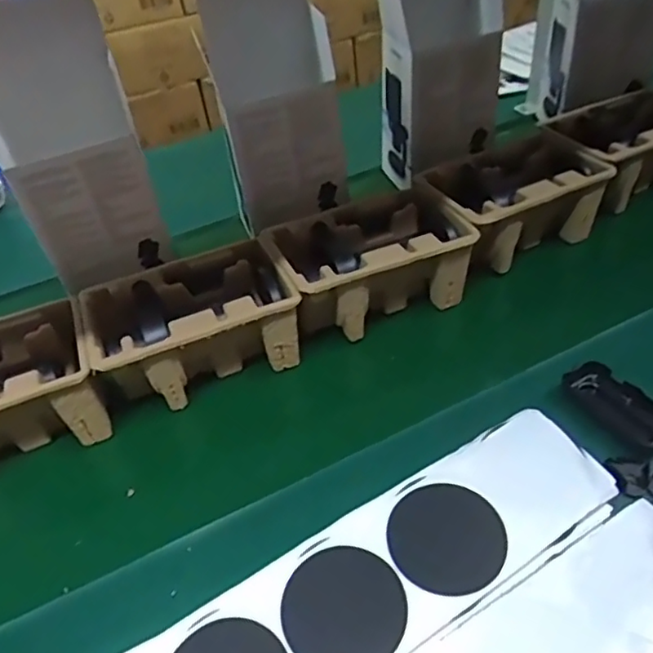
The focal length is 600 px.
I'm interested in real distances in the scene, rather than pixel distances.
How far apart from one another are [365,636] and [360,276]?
1.168ft

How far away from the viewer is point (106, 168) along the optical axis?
2.367 feet

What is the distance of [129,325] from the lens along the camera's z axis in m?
0.64

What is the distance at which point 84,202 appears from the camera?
0.72 m

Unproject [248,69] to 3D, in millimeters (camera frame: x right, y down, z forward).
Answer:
(-129, -424, 990)

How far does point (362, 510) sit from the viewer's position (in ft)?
1.69

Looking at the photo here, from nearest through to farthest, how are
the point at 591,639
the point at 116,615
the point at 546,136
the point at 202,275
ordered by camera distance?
the point at 591,639 → the point at 116,615 → the point at 202,275 → the point at 546,136

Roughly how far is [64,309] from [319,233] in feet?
1.01

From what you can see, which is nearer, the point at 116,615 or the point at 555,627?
the point at 555,627

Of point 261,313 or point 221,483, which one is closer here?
point 261,313

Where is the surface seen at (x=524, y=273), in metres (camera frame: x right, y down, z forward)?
(0.279, -0.074, 0.843)

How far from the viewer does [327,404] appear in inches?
30.69

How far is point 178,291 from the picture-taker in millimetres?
694

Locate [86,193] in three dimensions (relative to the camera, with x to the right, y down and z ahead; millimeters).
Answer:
(-289, -160, 721)

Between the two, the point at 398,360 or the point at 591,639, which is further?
the point at 398,360

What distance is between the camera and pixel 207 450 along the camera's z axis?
0.77 m

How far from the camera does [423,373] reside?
779mm

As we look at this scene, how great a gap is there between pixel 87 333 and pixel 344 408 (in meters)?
0.33

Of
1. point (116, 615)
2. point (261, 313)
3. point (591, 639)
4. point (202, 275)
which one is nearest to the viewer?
point (591, 639)

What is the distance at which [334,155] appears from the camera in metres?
0.81

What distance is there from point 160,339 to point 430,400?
344mm

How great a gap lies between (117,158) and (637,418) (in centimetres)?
64.6

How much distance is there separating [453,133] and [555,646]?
0.72 meters
